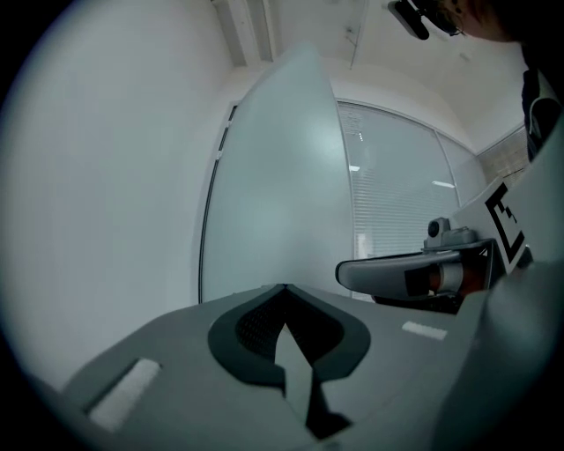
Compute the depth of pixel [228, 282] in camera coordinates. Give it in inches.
It's about 28.1in away.
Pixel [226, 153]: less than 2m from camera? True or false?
true
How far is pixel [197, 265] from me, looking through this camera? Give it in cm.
Pixel [197, 265] sits about 74.5cm away.
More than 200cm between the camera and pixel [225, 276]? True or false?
false
